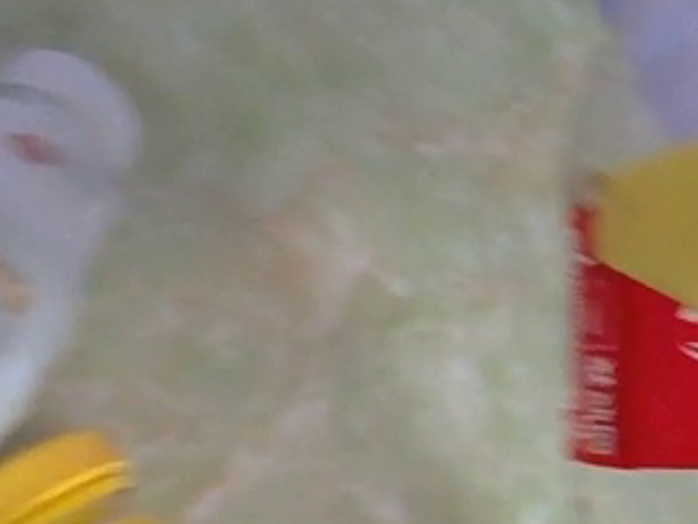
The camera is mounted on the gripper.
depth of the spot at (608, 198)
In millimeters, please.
approx. 164 millimeters
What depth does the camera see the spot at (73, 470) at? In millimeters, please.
approx. 249 millimeters
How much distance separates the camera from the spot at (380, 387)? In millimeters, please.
approx. 380 millimeters
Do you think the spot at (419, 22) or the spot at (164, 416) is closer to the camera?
the spot at (164, 416)
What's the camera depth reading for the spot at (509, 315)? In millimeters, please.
approx. 447 millimeters
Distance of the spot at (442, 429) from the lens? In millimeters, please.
approx. 391 millimeters
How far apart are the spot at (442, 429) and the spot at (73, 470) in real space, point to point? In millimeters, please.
approx. 176 millimeters
